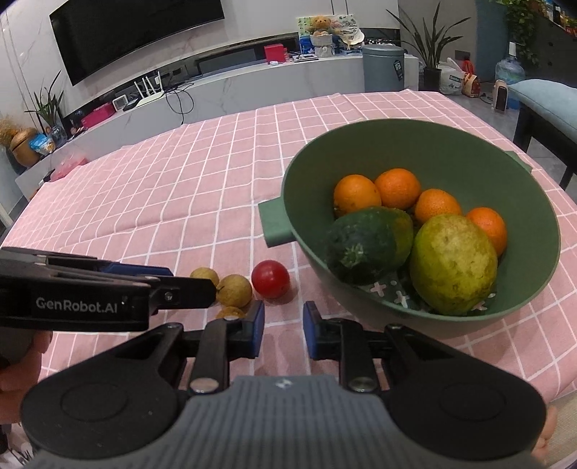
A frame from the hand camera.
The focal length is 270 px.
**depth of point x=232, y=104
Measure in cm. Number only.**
148.6

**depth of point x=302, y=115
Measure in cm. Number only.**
44.3

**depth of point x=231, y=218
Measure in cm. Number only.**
27.6

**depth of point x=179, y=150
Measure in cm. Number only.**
43.7

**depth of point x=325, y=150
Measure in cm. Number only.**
20.5

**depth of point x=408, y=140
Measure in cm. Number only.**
21.5

